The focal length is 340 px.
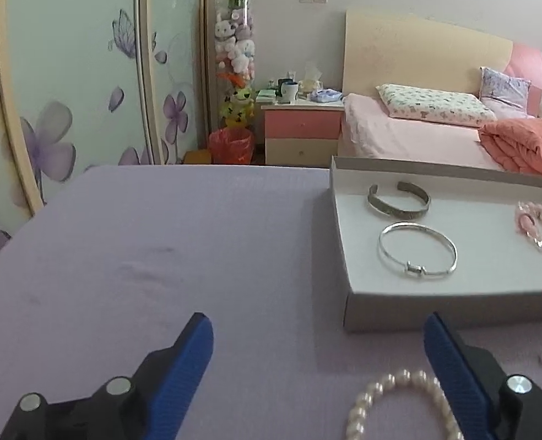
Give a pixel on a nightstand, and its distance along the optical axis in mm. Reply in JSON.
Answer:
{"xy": [301, 128], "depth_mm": 1898}

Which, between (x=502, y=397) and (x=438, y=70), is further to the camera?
(x=438, y=70)

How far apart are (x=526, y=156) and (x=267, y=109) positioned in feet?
4.468

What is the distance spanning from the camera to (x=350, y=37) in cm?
184.1

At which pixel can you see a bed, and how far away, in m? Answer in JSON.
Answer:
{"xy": [431, 131], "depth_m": 1.503}

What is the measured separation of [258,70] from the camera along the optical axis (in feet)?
6.808

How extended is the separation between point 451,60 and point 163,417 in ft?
7.781

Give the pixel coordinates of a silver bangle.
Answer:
(418, 250)

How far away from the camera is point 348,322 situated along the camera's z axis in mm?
196

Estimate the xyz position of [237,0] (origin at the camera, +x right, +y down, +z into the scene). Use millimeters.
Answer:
(-244, -1291, 1690)

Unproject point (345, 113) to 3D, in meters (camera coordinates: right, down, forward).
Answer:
(0.407, -0.606, 1.819)

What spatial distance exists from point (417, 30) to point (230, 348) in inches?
87.60

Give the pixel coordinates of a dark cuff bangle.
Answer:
(397,201)

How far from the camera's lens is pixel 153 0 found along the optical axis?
1203 millimetres

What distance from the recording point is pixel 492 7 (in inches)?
63.21

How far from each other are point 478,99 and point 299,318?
216.9cm

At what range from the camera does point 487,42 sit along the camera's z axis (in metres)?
1.699

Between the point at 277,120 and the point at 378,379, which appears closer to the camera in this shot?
the point at 378,379

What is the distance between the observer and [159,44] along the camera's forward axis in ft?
4.470

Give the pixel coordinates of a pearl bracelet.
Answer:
(404,434)

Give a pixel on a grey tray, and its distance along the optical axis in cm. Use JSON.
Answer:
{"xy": [480, 307], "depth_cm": 17.8}

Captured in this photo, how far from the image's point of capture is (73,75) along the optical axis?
84.3 cm

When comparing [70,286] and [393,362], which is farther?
[70,286]
